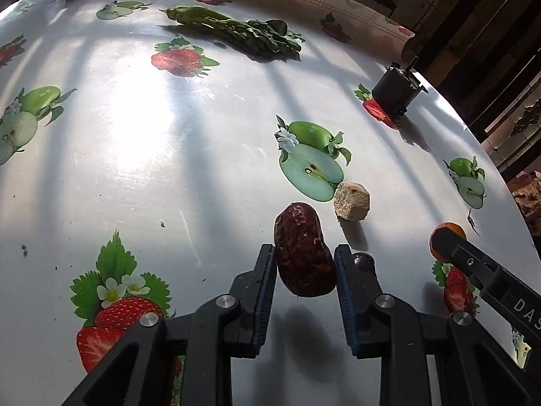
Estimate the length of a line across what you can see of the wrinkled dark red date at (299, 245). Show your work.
True size ≈ 4.3 cm
Endpoints: (286, 207), (316, 296)
Apparent size = sqrt((316 - 286)^2 + (296 - 207)^2) = 94 px
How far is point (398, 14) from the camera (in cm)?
107.9
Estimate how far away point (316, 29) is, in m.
0.447
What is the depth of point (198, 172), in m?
0.161
